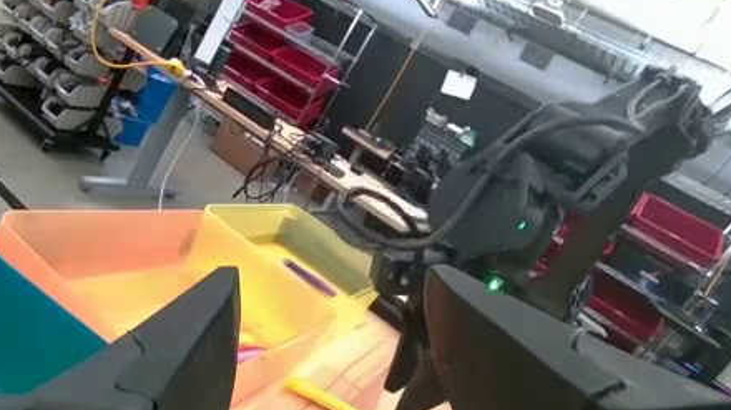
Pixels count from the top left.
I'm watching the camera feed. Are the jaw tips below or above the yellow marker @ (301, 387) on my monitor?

above

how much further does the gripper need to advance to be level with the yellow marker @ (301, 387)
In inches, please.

11.9

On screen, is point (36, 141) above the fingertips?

yes

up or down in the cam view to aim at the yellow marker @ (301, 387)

down

